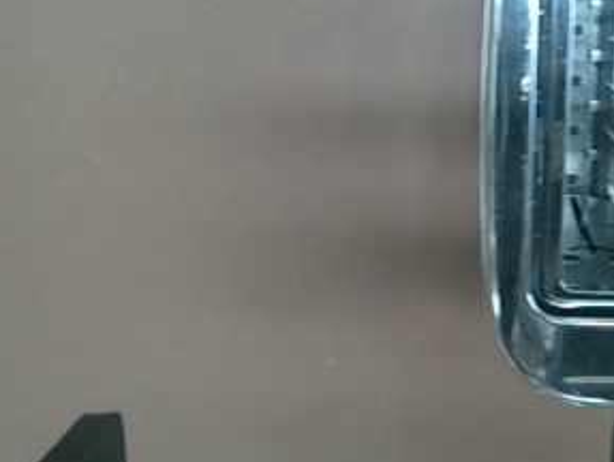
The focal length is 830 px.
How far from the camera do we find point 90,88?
1.785 feet

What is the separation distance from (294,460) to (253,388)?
0.060 m

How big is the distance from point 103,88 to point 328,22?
15.1cm

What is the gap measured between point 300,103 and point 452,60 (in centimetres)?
9.9

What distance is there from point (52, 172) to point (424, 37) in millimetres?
258

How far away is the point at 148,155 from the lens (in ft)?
1.803

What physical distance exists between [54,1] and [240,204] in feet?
0.564

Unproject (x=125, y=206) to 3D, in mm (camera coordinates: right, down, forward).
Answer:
(-116, -18, 563)

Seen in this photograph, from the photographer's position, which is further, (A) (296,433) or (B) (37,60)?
(A) (296,433)

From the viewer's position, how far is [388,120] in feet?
1.680

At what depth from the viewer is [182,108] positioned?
53.6 cm

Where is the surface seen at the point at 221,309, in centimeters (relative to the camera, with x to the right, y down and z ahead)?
(-5.4, 5.0, 57.2)

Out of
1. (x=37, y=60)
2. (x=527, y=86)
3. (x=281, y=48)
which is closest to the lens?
(x=527, y=86)

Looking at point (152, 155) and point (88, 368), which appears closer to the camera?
point (152, 155)

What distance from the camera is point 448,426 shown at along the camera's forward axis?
56.6 centimetres

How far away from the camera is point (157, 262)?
57.1 cm

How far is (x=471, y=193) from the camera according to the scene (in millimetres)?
515

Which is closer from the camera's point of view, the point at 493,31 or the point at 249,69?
the point at 493,31

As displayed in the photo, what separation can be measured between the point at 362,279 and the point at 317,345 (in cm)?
5.6

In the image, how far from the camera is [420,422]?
569 mm

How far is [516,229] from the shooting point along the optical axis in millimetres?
332

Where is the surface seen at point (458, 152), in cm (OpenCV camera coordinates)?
(9.5, -4.9, 50.9)

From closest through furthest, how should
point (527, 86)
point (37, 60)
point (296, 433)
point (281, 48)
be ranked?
point (527, 86)
point (281, 48)
point (37, 60)
point (296, 433)
